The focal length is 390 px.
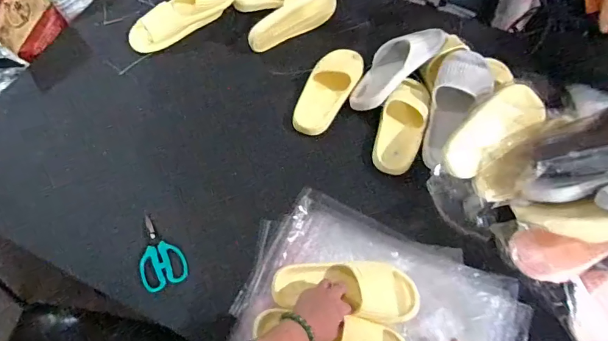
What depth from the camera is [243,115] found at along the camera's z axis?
0.877m

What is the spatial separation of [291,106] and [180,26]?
348mm

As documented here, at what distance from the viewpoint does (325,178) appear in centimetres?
83.1

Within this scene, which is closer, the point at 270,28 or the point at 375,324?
the point at 375,324

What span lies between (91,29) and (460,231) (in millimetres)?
1013

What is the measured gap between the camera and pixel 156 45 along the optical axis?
94.6 cm

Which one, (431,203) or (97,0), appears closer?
(431,203)

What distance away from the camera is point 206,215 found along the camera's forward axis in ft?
2.500

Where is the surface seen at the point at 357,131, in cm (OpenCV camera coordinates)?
(11.4, -8.4, 87.0)

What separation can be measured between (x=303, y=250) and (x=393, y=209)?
0.203m

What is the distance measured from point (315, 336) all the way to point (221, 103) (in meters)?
0.538

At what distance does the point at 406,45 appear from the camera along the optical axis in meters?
0.888

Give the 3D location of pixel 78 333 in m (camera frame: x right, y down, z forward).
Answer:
(-0.596, 0.431, 0.974)

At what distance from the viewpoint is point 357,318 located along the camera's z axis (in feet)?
2.145

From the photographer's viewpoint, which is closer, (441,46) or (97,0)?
(441,46)

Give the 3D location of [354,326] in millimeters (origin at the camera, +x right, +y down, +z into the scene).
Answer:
(81, 256, 645)

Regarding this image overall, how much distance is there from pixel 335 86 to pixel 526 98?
14.59 inches

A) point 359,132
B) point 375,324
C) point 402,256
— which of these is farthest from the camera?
point 359,132

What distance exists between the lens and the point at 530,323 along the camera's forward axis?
689 millimetres

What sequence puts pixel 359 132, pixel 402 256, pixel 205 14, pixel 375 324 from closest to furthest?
pixel 375 324
pixel 402 256
pixel 359 132
pixel 205 14

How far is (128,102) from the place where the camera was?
898 millimetres

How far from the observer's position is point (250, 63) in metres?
0.946

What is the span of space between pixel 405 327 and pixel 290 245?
0.243m
